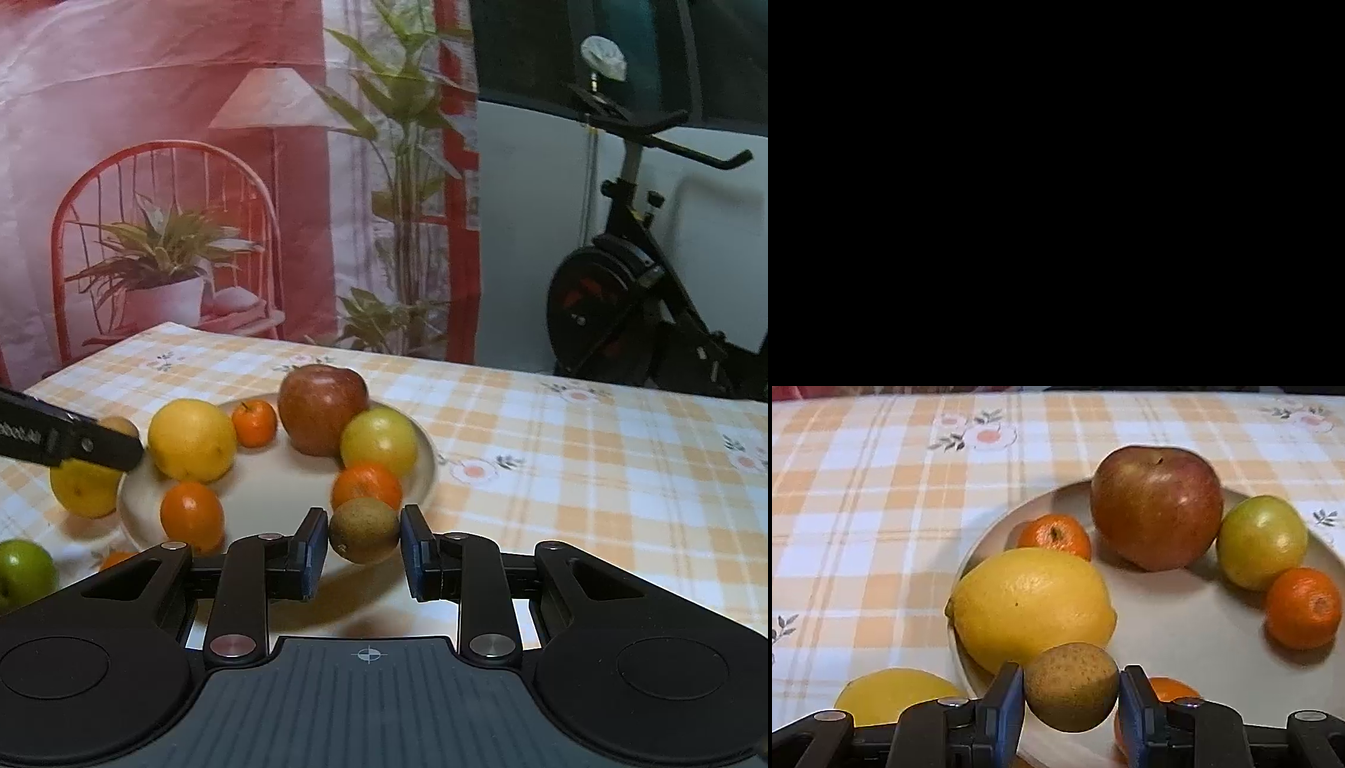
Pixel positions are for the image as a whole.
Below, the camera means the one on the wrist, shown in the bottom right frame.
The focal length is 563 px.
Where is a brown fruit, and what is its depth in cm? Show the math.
Pixel: (1070, 686)
Endpoints: (1068, 643), (1075, 733)
Span in pixels = √((1075 - 1068)² + (733 - 643)²) = 90 px
True span ≈ 2.4 cm
Depth = focal length × true span / span in pixels = 563 × 2.4 / 90 = 15.0 cm
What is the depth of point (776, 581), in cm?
27.7
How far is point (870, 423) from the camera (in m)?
0.41
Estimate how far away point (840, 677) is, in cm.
23.5
